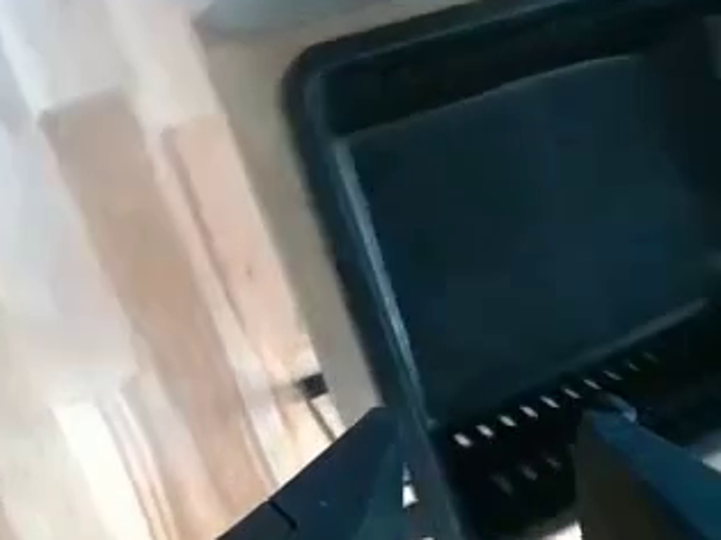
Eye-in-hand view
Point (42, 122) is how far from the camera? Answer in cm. 33.2 cm
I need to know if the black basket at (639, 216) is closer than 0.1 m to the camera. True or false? False
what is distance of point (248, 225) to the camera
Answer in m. 0.354 m
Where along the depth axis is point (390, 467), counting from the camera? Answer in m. 0.083 m
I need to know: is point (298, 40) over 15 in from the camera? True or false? False
